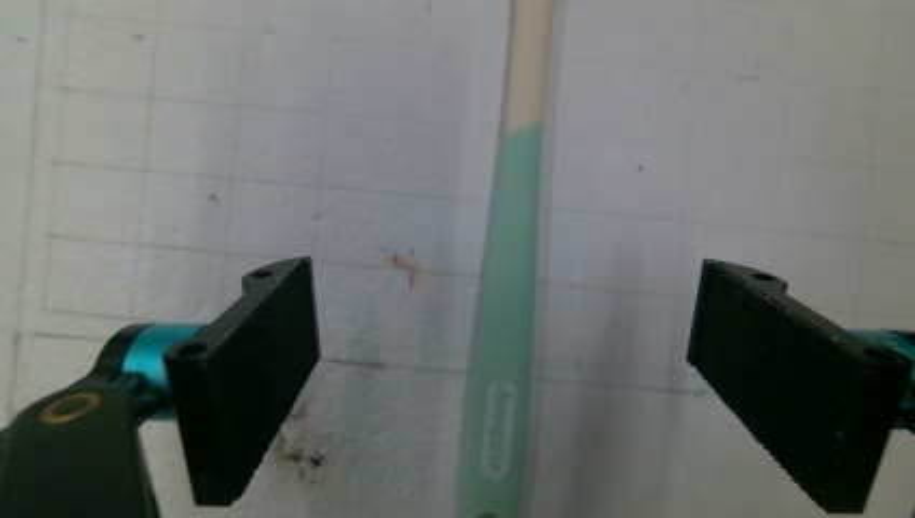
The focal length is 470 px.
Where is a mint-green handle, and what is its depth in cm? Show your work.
Location: (497, 404)
Edge pixels: (475, 319), (531, 323)
Size in the image = sqrt((531 - 475)**2 + (323 - 319)**2) = 56 px
Physical size ~ 1.5 cm
Distance = focal length * physical size / size in the image = 470 * 1.5 / 56 = 12.6 cm
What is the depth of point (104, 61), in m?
0.12
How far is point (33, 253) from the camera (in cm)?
12.4
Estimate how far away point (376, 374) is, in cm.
12.3
